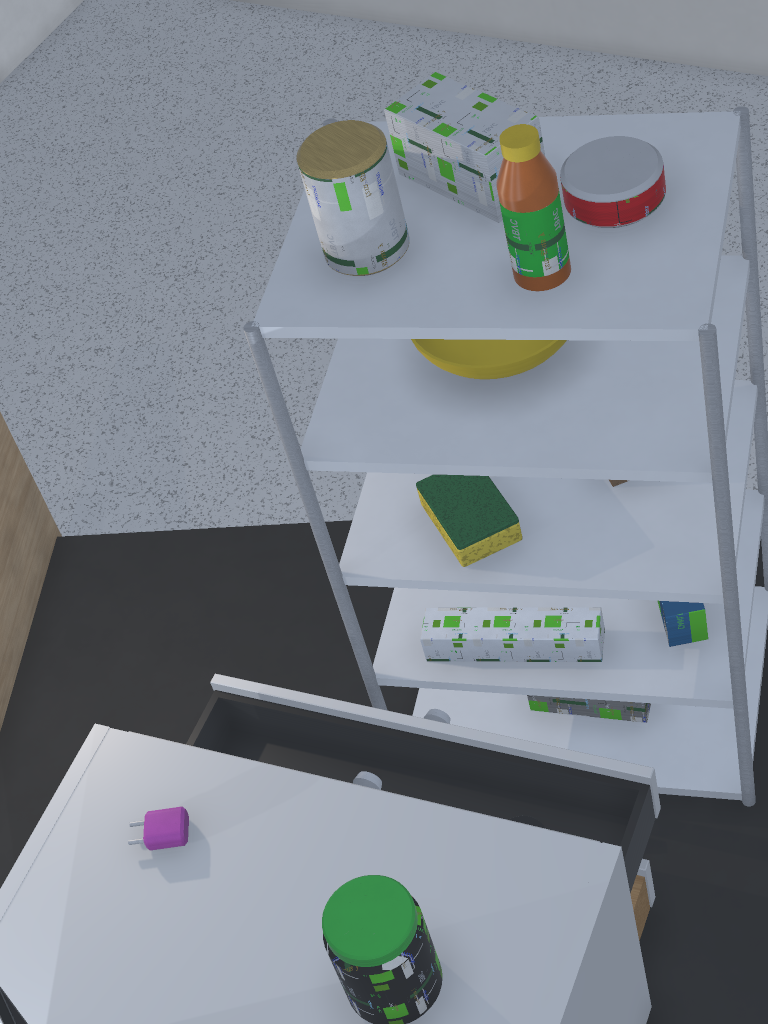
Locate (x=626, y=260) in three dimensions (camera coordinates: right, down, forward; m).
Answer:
(0.196, -0.203, 1.454)

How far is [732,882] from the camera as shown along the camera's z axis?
180.3 centimetres

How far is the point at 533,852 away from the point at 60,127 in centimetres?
336.7

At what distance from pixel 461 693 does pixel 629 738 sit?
199 mm

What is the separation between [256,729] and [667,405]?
23.57 inches

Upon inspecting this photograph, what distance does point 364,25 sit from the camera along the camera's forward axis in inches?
179.25

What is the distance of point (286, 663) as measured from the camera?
2.10 m

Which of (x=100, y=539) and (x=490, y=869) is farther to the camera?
(x=100, y=539)

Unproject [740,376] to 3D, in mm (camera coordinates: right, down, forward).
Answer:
(686, -261, 3468)

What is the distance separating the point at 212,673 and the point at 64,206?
241.8 centimetres

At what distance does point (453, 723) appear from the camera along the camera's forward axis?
198.5 cm

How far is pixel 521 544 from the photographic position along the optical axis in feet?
5.60

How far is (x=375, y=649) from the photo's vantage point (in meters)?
2.09

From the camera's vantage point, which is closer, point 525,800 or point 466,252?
point 466,252

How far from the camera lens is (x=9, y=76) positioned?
4724 mm

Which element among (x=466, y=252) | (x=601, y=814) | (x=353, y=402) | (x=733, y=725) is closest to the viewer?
(x=466, y=252)

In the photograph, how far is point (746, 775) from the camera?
181.5 cm
